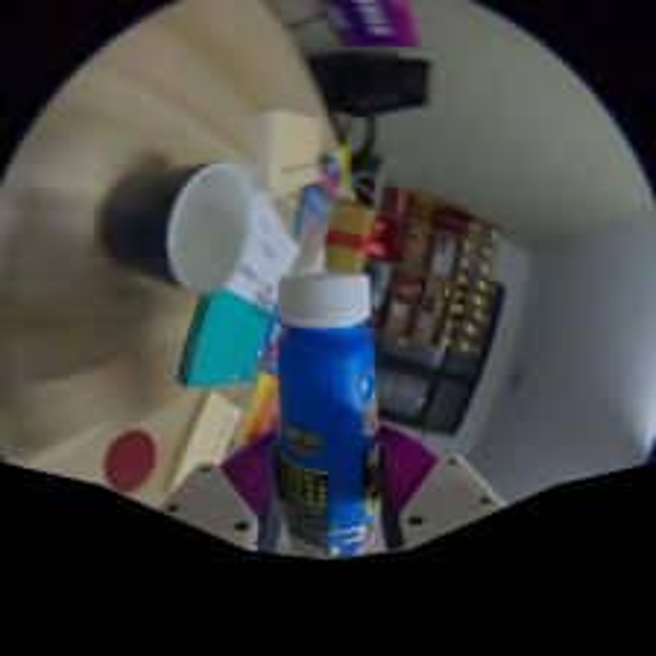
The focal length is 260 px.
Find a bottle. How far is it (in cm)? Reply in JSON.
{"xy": [323, 411], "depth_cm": 10.2}
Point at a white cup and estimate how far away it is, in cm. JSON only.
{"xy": [200, 221], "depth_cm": 12.2}
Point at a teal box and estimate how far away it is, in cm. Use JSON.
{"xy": [224, 341], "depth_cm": 32.5}
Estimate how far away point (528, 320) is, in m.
2.71
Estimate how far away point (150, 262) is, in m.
0.11
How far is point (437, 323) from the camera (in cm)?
301.7
